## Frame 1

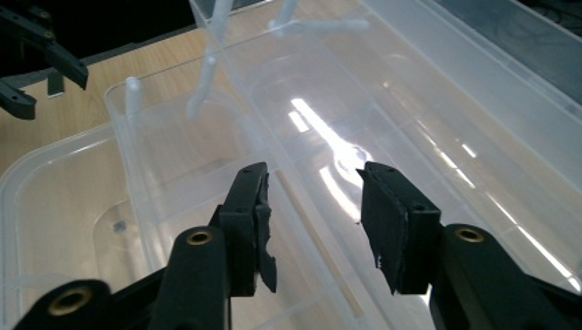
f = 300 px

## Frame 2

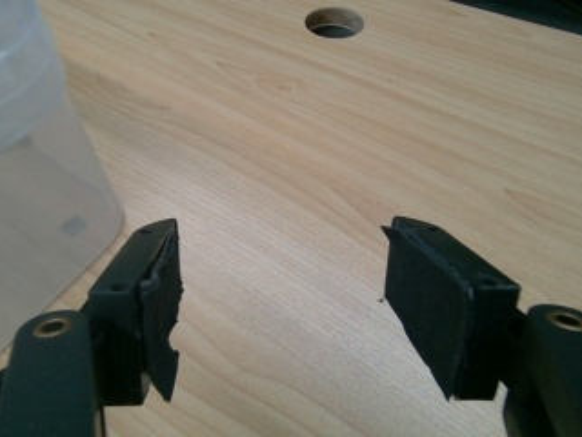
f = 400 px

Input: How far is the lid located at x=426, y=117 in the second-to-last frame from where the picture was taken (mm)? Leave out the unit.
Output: 375
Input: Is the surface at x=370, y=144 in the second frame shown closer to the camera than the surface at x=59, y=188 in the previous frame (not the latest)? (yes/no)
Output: Yes
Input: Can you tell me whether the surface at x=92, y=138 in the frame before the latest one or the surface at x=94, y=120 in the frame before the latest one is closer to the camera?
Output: surface at x=92, y=138 in the frame before the latest one
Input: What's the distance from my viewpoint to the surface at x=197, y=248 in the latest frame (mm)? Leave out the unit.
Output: 207
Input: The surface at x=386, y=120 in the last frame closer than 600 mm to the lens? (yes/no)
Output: Yes
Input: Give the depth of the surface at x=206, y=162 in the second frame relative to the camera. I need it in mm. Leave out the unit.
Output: 242
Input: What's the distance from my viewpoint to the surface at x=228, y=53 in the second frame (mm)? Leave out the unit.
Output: 311
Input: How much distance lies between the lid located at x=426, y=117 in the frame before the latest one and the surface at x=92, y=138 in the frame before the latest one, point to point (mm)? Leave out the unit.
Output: 364
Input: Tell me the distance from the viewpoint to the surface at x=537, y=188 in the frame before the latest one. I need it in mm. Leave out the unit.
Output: 321
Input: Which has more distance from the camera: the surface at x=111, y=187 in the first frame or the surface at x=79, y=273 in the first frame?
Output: surface at x=111, y=187 in the first frame
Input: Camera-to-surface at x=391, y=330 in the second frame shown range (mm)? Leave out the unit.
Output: 187
